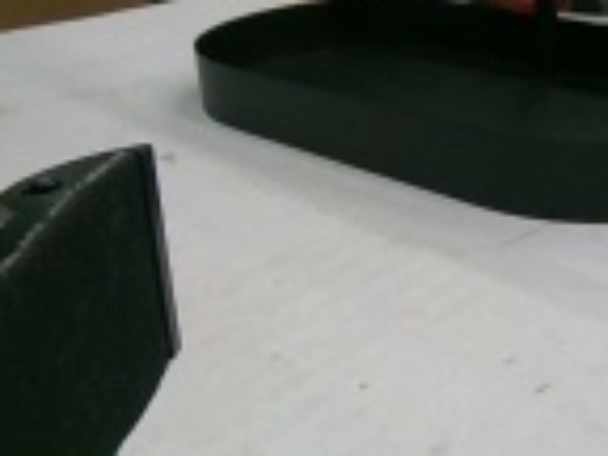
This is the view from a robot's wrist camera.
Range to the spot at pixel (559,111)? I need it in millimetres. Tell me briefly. That's 409 millimeters.
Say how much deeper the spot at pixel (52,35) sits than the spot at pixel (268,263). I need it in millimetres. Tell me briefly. Close to 342 millimeters.
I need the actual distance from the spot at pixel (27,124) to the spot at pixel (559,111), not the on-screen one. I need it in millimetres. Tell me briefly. 248 millimeters or so.
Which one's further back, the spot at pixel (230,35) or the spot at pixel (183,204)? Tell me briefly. That would be the spot at pixel (230,35).
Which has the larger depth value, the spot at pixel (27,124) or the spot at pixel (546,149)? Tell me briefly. The spot at pixel (27,124) is the more distant one.
